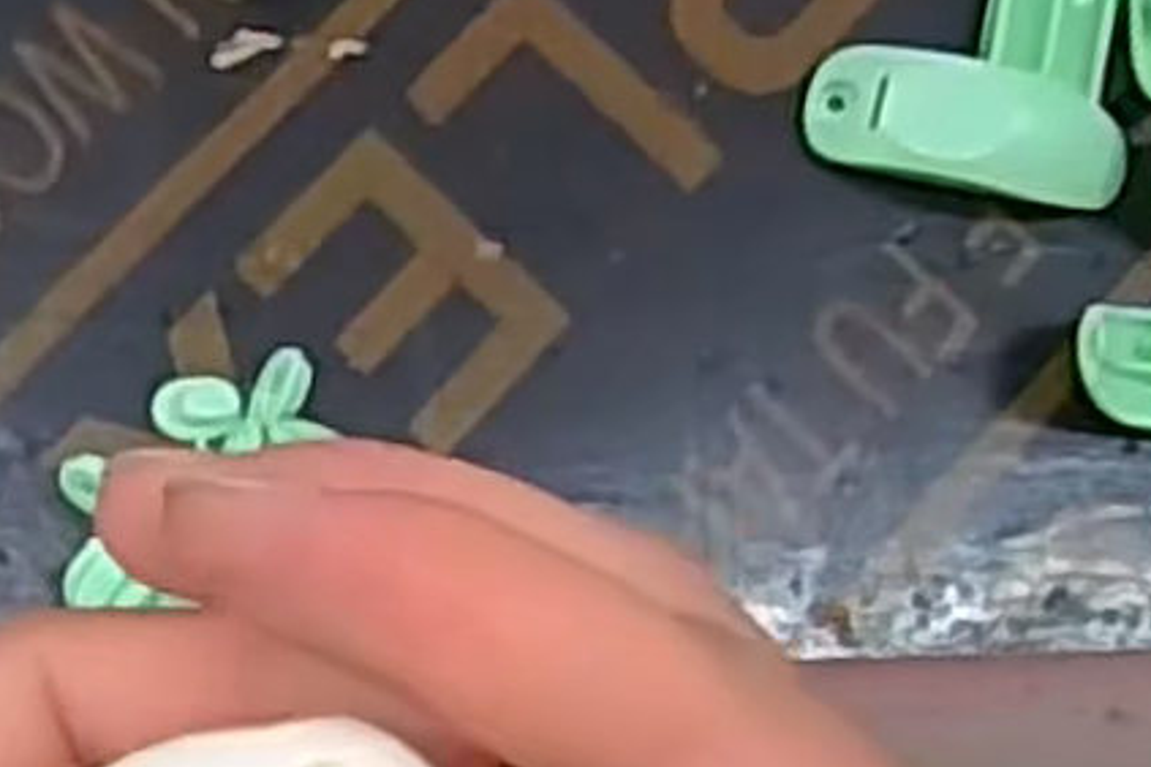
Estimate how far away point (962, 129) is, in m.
0.254
